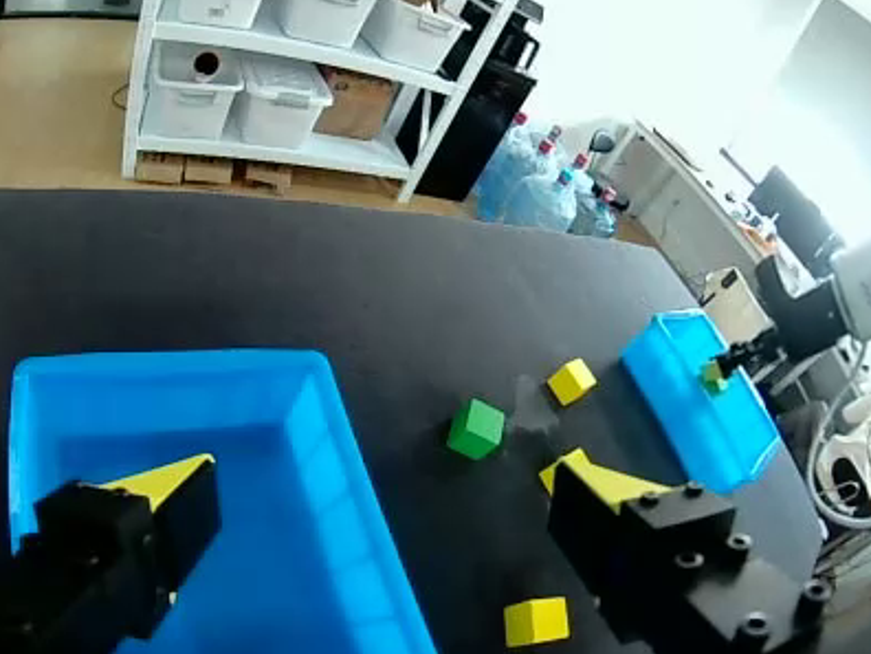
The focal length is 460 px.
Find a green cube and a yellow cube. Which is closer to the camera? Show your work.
Green cube: at (478, 428), depth ~ 31.7 cm
Yellow cube: at (542, 617), depth ~ 22.9 cm
Depths: 22.9 < 31.7
Closer: yellow cube
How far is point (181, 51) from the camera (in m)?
1.165
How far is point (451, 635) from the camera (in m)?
0.230
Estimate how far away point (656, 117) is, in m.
2.637
